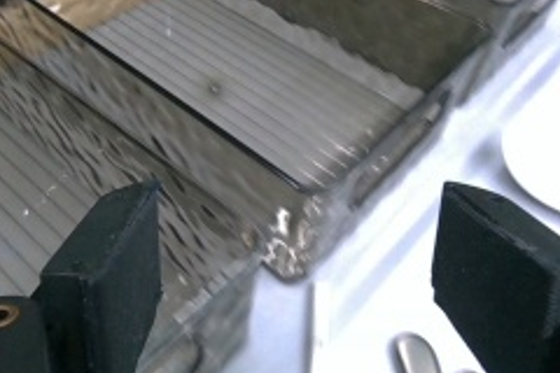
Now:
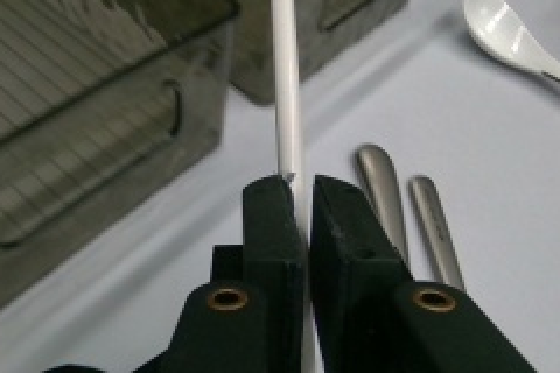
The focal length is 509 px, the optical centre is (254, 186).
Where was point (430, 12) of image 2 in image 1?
[466, 142]
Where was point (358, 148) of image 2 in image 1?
[396, 338]
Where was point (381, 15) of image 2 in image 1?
[414, 158]
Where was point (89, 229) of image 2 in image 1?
out of view
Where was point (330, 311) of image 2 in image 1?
on the gripper
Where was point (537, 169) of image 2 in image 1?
out of view
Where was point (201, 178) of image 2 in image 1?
out of view
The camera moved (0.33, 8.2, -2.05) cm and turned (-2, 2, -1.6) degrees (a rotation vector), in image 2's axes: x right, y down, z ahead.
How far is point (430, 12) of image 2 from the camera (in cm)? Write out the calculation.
Match in image 1: (466, 142)
Lens distortion: small
Corrected for the turn = (466, 142) rotated by (2, -2, 1.6) degrees = (447, 130)
Shift in y = 130 - 12 = 118 px
Pixels from centre = 130 - 186 = -56 px
Depth = (focal length * move down - pixels from centre * move ahead) / shift = (509 * 8.2 - (-56) * (-2.05)) / 118 = (4173.8 - 114.8) / 118 = 4059 / 118 = 34.4 cm
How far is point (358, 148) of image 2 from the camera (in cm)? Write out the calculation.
Match in image 1: (396, 338)
Lens distortion: small
Corrected for the turn = (396, 338) rotated by (2, -2, 1.6) degrees = (372, 321)
Shift in y = 321 - 148 = 173 px
Pixels from centre = 321 - 186 = 135 px
Depth = (focal length * move down - pixels from centre * move ahead) / shift = (509 * 8.2 - 135 * (-2.05)) / 173 = (4173.8 - (-276.75)) / 173 = 4450.55 / 173 = 25.7 cm
